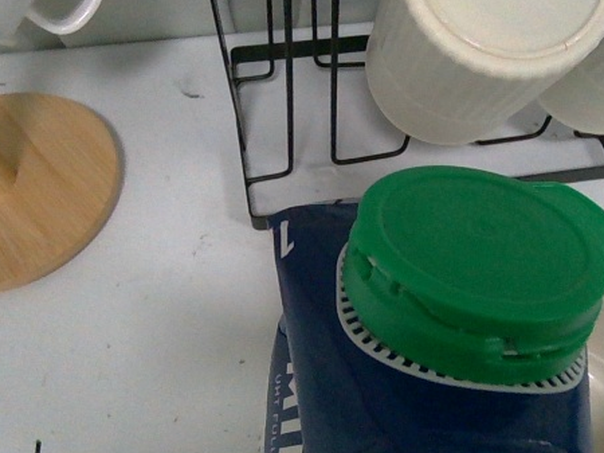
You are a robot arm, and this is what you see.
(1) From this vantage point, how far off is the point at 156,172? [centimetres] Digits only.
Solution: 31.5
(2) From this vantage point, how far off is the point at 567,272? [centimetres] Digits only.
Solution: 7.1
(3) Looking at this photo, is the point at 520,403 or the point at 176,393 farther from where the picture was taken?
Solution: point at 176,393
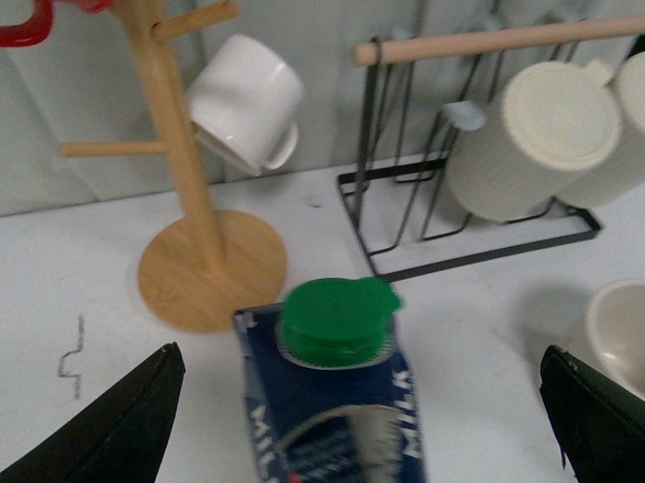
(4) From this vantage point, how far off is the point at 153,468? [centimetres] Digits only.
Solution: 8.4
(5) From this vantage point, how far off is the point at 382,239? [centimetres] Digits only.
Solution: 40.4
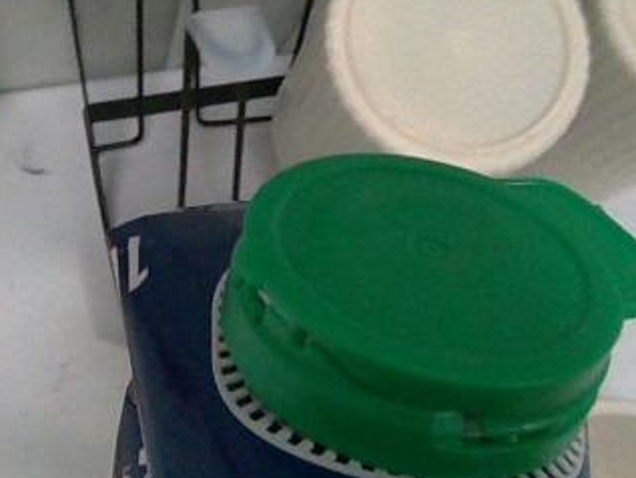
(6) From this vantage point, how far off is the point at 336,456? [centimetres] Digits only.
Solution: 7.2
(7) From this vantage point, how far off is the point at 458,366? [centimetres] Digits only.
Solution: 6.9
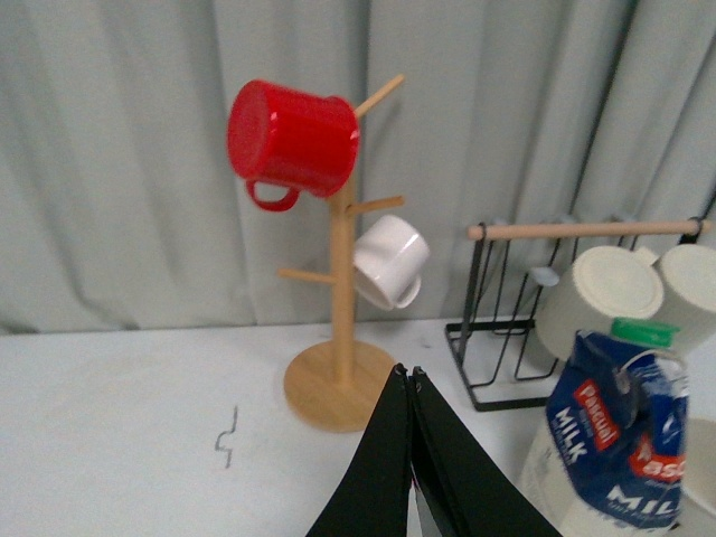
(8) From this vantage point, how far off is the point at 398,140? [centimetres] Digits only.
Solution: 41.4
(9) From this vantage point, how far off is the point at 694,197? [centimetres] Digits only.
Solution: 50.1
